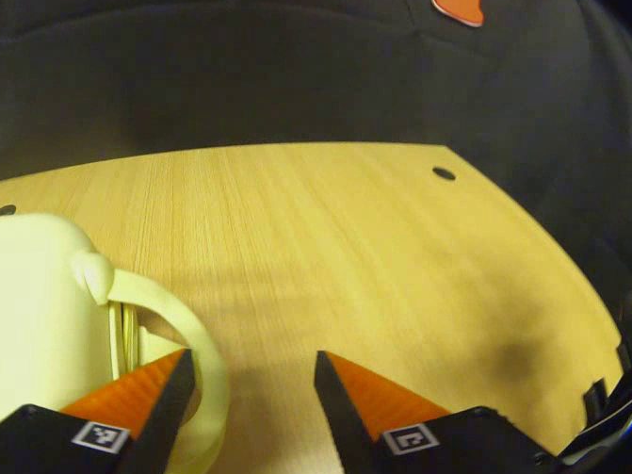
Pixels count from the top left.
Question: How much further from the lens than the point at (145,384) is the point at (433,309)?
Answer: It's 197 millimetres deeper.

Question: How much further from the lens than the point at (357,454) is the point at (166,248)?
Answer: It's 216 millimetres deeper.

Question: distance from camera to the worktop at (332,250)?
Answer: The depth is 341 millimetres.

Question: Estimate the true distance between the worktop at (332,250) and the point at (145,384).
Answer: Straight line: 262 millimetres.

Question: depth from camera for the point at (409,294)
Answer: Close to 309 millimetres.

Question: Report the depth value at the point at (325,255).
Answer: Its depth is about 334 millimetres.

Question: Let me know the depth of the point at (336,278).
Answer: Around 313 millimetres.

